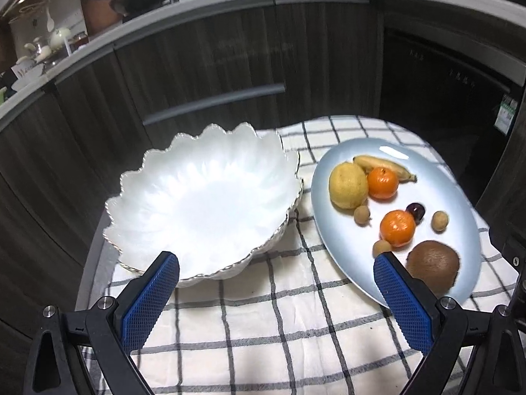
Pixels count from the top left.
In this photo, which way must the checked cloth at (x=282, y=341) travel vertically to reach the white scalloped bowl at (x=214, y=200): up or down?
up
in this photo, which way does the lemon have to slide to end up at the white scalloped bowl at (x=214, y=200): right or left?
left
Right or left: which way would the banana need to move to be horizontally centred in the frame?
left
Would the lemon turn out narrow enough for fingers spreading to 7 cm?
yes
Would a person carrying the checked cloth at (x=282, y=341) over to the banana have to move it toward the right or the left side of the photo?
right
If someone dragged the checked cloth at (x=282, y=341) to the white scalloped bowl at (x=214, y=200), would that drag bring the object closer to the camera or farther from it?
farther
